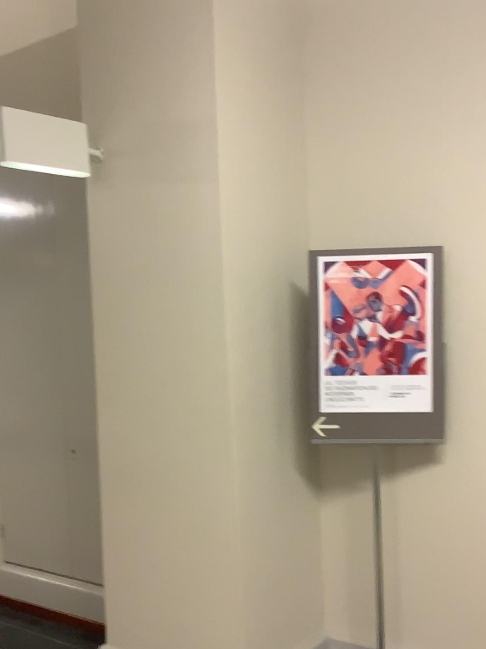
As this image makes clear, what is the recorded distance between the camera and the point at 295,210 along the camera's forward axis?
2915 millimetres

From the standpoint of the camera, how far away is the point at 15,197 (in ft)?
12.9

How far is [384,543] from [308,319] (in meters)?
0.99

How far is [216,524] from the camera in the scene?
8.52 ft

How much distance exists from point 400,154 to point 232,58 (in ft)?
2.48

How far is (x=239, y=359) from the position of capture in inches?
100

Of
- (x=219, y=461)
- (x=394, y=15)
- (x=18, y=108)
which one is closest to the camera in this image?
(x=219, y=461)

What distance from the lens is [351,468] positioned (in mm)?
2965

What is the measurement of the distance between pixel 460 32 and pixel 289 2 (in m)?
0.71

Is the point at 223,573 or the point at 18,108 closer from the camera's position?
the point at 223,573

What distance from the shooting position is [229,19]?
255cm

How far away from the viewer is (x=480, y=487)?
264 centimetres

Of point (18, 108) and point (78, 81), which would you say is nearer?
point (78, 81)

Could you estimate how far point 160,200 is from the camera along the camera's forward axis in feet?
8.88

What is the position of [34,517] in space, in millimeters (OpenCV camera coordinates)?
(-1168, 1083, 3948)

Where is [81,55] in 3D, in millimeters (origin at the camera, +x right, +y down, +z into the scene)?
(-749, -1244, 3329)

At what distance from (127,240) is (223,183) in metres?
0.50

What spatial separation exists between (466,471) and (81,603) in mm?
2184

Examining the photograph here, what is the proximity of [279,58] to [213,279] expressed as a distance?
0.97 metres

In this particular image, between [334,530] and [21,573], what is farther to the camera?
[21,573]

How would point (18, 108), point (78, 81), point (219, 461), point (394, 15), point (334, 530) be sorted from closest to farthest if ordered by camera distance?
1. point (219, 461)
2. point (394, 15)
3. point (334, 530)
4. point (78, 81)
5. point (18, 108)

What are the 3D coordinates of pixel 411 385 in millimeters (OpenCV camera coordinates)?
(630, 229, 2626)

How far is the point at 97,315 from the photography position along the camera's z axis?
9.79 feet
